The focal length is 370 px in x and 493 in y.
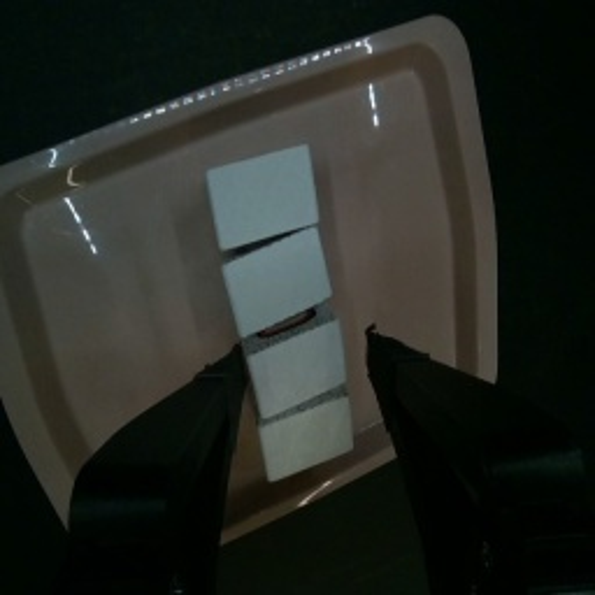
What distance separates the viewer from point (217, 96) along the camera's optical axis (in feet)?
0.511

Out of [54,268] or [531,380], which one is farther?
[531,380]

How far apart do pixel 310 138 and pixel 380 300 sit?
0.069 m

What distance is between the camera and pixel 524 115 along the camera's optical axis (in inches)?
7.77

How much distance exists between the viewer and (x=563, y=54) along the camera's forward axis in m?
0.197

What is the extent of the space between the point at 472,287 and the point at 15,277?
0.207 meters

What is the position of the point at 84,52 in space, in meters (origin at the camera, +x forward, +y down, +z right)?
(0.155, -0.080, -0.092)

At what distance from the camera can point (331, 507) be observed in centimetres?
19.3

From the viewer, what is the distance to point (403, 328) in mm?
190

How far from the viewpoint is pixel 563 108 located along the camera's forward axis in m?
0.201

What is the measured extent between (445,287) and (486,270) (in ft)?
0.069

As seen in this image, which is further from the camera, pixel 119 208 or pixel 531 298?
pixel 531 298

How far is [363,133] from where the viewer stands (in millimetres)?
175

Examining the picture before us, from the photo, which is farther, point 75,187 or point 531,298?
point 531,298

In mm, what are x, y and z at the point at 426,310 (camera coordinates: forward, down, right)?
(192, 4, 67)

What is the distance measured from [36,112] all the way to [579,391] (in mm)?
319

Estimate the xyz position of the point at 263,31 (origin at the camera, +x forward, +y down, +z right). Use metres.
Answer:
(0.167, -0.093, -0.016)

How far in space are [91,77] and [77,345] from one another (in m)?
0.087

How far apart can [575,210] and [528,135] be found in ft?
0.152

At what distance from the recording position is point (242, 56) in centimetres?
16.6

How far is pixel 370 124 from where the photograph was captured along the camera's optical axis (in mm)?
175
